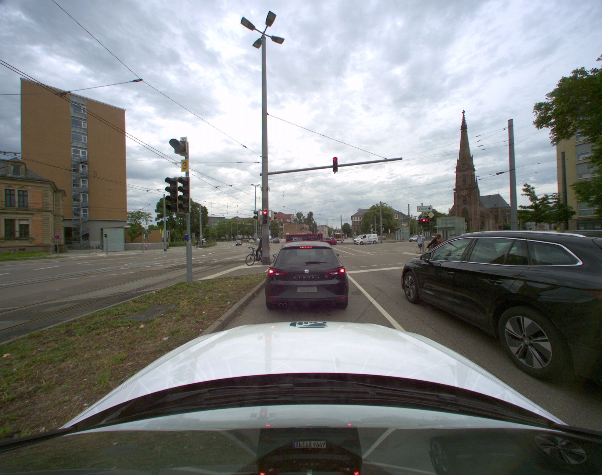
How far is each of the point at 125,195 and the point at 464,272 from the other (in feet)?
260

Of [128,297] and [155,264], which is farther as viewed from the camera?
[155,264]

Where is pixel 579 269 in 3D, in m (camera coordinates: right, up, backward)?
(2.65, -0.31, -2.17)

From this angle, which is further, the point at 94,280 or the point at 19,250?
the point at 19,250

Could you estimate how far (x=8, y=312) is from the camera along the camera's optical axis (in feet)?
17.1

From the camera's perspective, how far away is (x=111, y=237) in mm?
40696

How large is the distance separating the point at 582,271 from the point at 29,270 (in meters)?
23.0

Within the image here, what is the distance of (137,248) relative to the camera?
152 feet

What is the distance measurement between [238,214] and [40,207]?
1132 inches

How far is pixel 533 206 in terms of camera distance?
20005 millimetres

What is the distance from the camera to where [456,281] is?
3.61 m

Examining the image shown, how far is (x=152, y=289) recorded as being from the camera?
7283 millimetres

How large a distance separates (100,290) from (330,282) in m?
8.17

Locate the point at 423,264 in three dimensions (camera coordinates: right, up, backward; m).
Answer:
(2.44, -0.57, -4.65)

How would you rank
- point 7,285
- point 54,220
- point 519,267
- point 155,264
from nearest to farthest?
1. point 519,267
2. point 7,285
3. point 155,264
4. point 54,220

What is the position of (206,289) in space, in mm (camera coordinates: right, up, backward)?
(-2827, -1508, -6432)

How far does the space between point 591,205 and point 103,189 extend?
92.6m

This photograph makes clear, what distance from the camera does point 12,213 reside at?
3126 centimetres

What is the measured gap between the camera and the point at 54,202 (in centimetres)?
3868

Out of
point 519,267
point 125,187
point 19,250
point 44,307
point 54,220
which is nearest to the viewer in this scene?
point 519,267

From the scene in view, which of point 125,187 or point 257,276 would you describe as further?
point 125,187

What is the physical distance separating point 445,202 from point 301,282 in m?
37.9

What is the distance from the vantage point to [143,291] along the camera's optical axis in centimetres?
704
